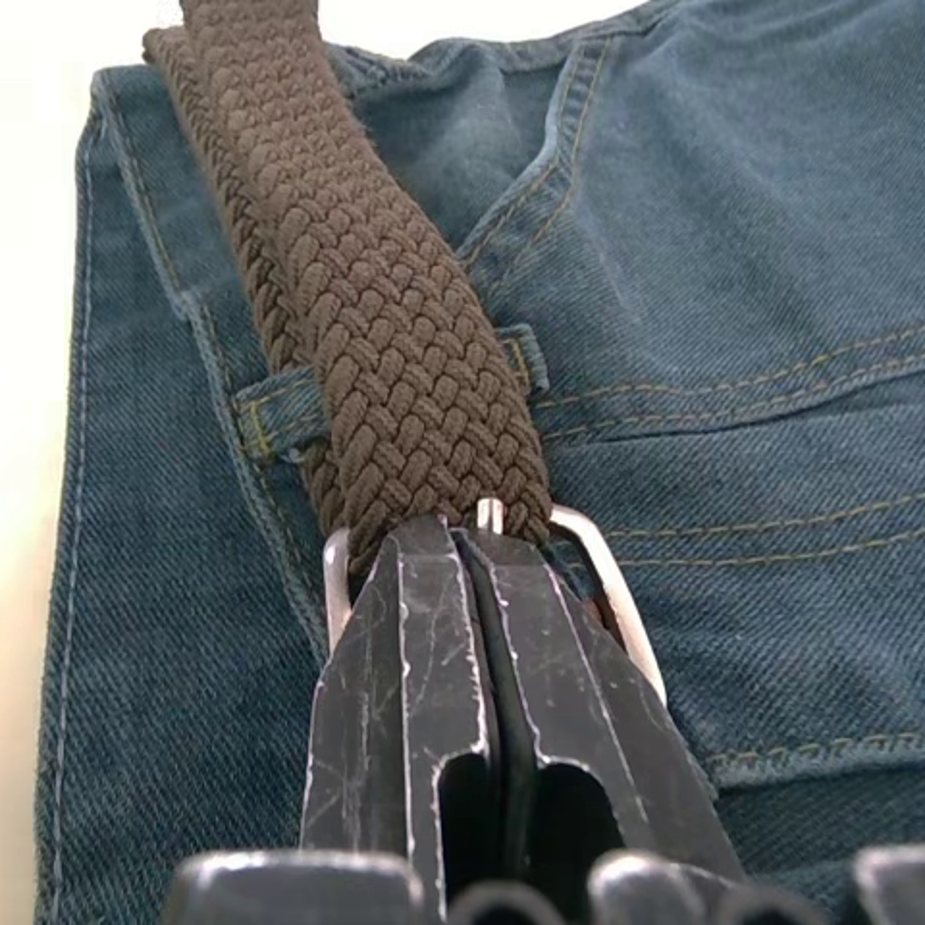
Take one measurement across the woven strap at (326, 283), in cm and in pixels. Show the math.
Real size ≈ 3.5 cm
Opposite edges: (254, 311), (442, 241)
Size in the image = √((442 - 254)² + (311 - 241)²) = 201 px
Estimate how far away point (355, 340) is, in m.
0.113
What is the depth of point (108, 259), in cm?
16.1
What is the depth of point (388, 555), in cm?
8.4
